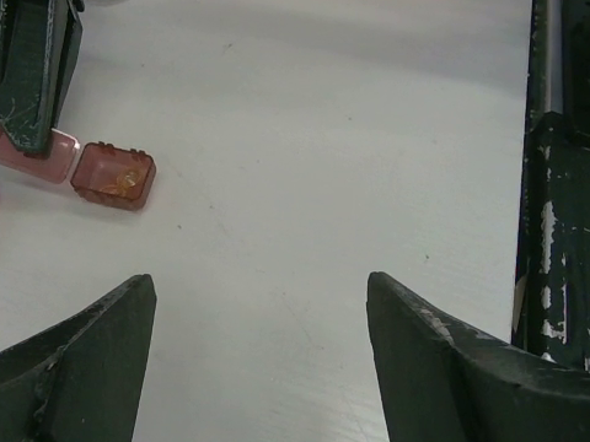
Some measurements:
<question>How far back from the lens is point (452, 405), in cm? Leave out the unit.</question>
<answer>8.3</answer>
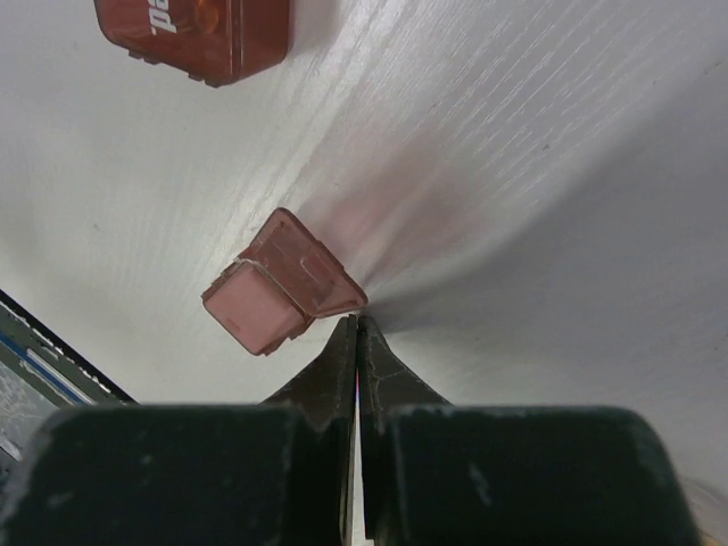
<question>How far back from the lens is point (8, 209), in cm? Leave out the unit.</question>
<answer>22.4</answer>
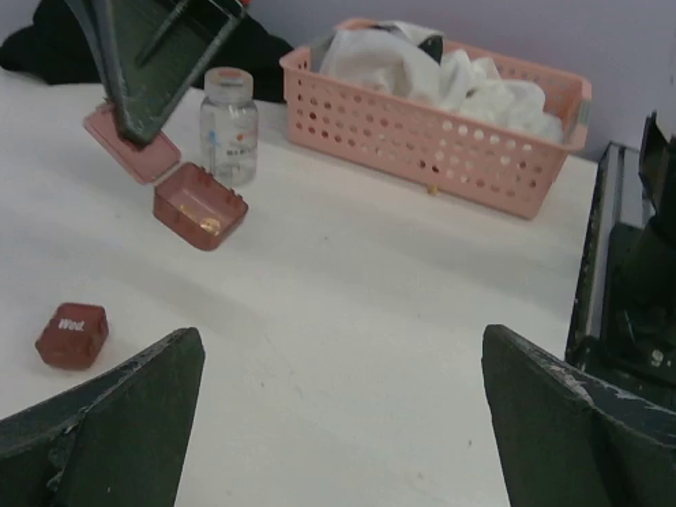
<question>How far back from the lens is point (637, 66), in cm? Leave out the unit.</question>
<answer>61.7</answer>
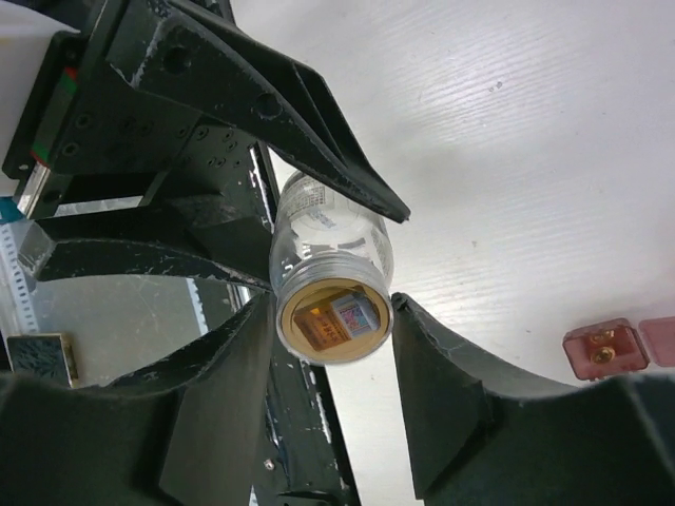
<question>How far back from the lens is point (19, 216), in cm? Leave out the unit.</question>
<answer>56.4</answer>
